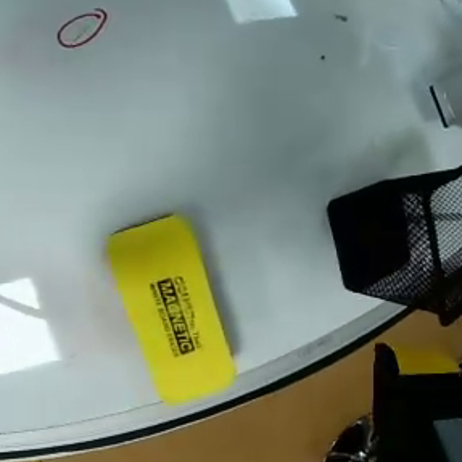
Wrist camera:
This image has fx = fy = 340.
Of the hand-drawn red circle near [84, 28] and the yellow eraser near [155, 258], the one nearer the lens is the yellow eraser.
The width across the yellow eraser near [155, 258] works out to 0.05 m.
